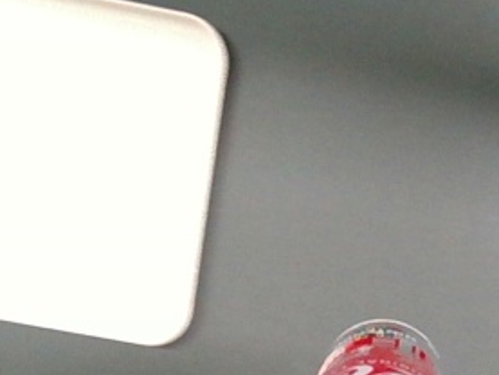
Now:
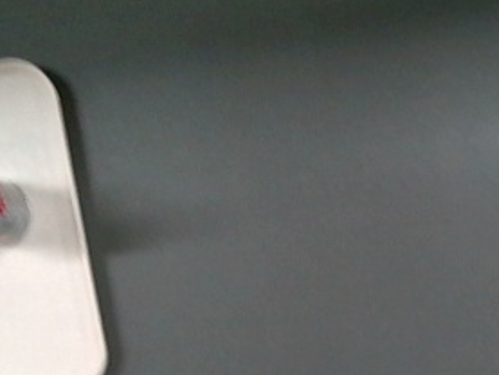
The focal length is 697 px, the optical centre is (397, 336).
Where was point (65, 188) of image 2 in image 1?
[202, 150]
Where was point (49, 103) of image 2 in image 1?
[215, 64]
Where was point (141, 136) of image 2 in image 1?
[291, 128]
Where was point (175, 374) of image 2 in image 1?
[246, 355]
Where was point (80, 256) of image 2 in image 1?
[194, 218]
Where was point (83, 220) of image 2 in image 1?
[208, 186]
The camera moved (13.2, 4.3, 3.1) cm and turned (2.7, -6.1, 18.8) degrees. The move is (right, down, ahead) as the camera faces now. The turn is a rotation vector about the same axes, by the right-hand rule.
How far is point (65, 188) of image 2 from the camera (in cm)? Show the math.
Match in image 1: (202, 150)
Lens distortion: small
Without the rotation = (202, 150) rotated by (-2.7, 6.1, -18.8) degrees = (238, 247)
Disparity in x = 238 - 65 = 173 px
Pixels from centre = 238 - 397 = -159 px
Depth = (focal length · move right - pixels from centre · move ahead) / disparity = (697 · 13.2 - (-159) · 3.1) / 173 = (9200.4 - (-492.9)) / 173 = 9693.3 / 173 = 56.0 cm
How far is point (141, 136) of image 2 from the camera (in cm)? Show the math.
Match in image 1: (291, 128)
Lens distortion: small
Without the rotation = (291, 128) rotated by (-2.7, 6.1, -18.8) degrees = (311, 198)
Disparity in x = 311 - 141 = 170 px
Pixels from centre = 311 - 397 = -86 px
Depth = (focal length · move right - pixels from centre · move ahead) / disparity = (697 · 13.2 - (-86) · 3.1) / 170 = (9200.4 - (-266.6)) / 170 = 9467 / 170 = 55.7 cm
